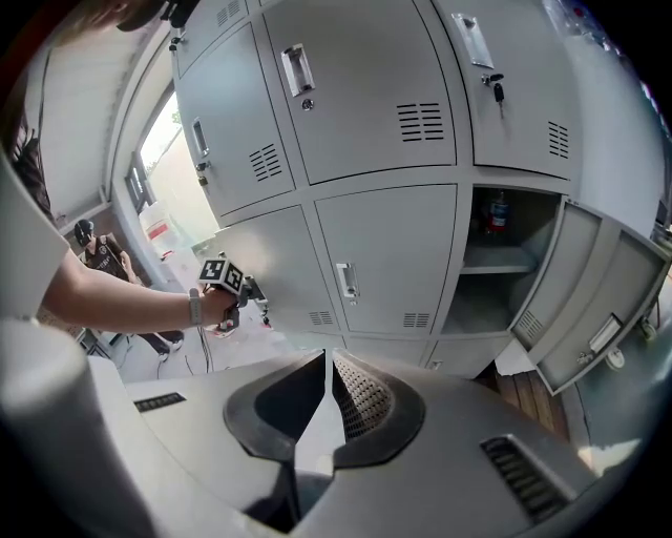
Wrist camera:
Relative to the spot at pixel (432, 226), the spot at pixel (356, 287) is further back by 136 mm.
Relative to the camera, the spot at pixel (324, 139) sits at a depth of 228 mm.
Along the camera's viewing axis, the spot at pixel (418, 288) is 347 mm out.
